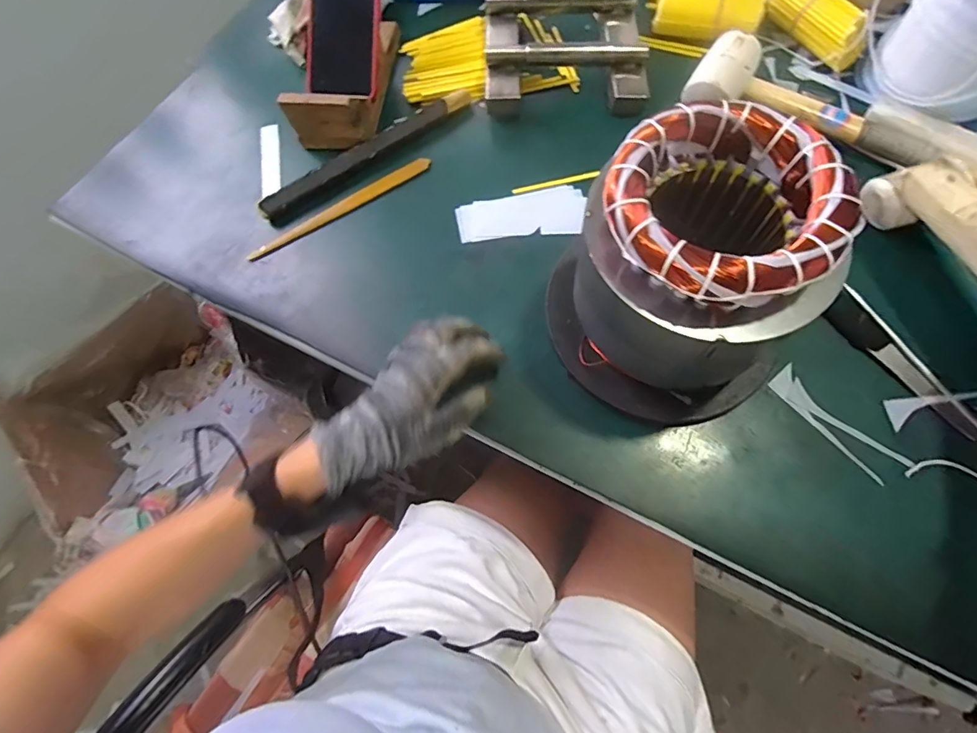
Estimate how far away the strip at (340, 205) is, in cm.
52.2
